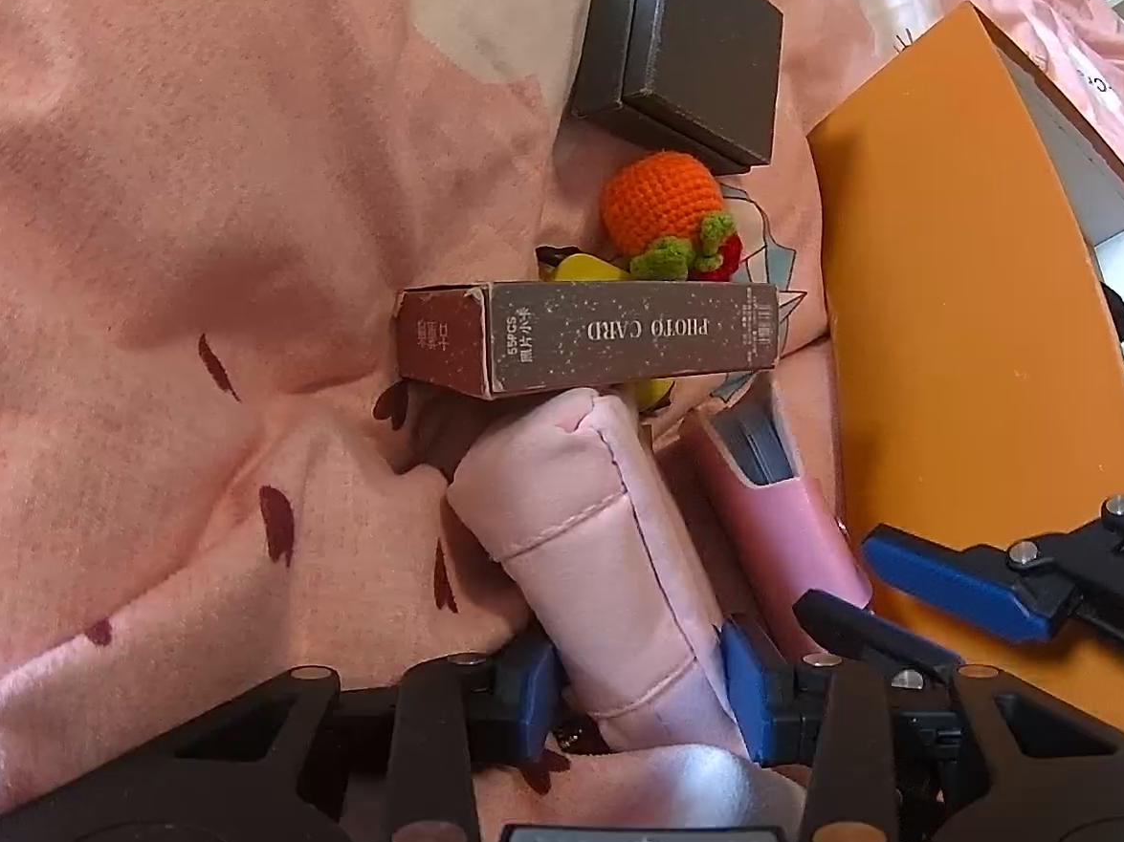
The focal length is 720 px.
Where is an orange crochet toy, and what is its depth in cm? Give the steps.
Position in the image: (668, 218)
Edges: (617, 247), (723, 202)
Size in the image = √((723 − 617)² + (247 − 202)²) = 115 px
Real size ≈ 3.8 cm
Distance from the camera = focal length × real size ÷ size in the image = 720 × 3.8 ÷ 115 = 23.8 cm
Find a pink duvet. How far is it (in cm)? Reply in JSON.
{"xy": [248, 84], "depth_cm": 9.7}
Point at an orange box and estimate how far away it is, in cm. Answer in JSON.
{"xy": [981, 218], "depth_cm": 22.1}
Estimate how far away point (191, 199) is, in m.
0.091
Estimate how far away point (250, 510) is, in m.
0.097
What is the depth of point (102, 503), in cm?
7.0
